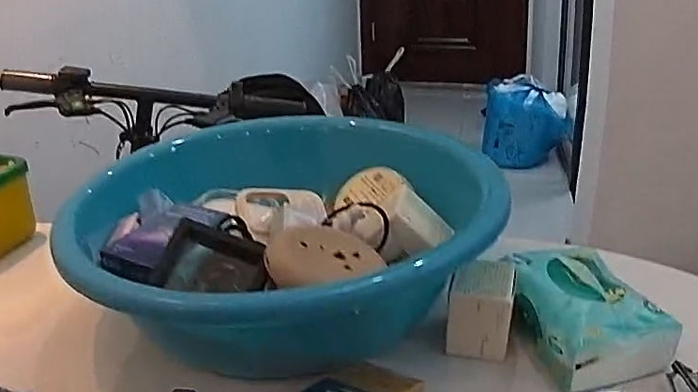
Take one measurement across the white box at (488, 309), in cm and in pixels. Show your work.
Actual size: about 4.3 cm
Edge pixels: (448, 307), (512, 311)
Apparent size = sqrt((512 - 448)^2 + (311 - 307)^2) = 64 px
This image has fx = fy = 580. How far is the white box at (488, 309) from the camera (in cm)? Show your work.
Distance = focal length * actual size / apparent size = 580 * 4.3 / 64 = 39.0 cm
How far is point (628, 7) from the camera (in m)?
1.294
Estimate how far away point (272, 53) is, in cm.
240.9
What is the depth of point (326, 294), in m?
0.290
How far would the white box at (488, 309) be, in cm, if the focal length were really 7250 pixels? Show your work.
Distance = focal length * actual size / apparent size = 7250 * 4.3 / 64 = 487.1 cm
